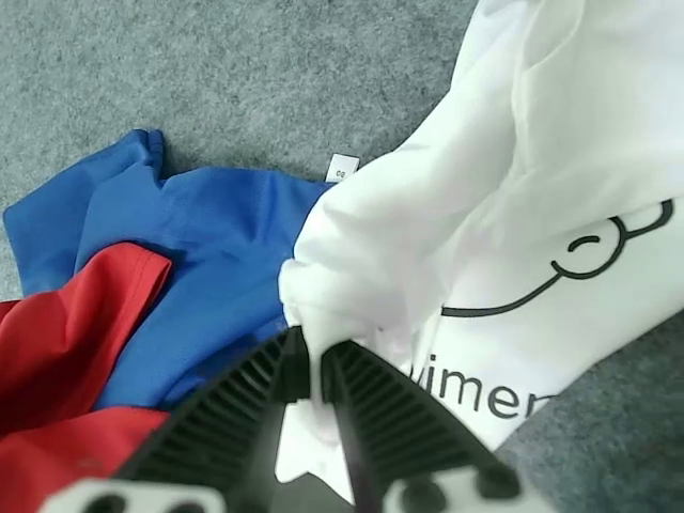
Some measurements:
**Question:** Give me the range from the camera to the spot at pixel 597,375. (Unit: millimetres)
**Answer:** Around 192mm

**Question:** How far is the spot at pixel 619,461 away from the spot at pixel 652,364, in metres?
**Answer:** Around 0.039m

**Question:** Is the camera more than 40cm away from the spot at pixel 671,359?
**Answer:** No

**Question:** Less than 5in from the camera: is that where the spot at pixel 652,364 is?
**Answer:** No

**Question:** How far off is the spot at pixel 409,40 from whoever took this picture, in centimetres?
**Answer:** Around 23.0cm

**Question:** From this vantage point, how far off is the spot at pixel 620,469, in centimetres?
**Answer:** Around 18.7cm

